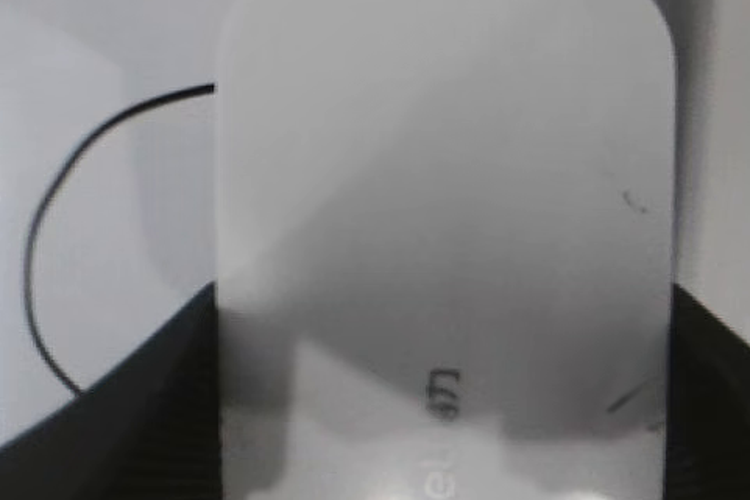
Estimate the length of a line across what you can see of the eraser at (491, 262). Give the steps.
Actual size ~ 6.0 cm
Endpoints: (218, 261), (671, 264)
Apparent size = sqrt((671 - 218)**2 + (264 - 261)**2) = 453 px
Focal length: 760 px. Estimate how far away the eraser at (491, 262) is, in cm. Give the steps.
Distance = focal length * actual size / apparent size = 760 * 6.0 / 453 = 10.1 cm
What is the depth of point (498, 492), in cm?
10.3
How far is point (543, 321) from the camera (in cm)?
10.1
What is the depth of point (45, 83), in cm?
17.3
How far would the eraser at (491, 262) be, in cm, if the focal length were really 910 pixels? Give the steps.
Distance = focal length * actual size / apparent size = 910 * 6.0 / 453 = 12.1 cm
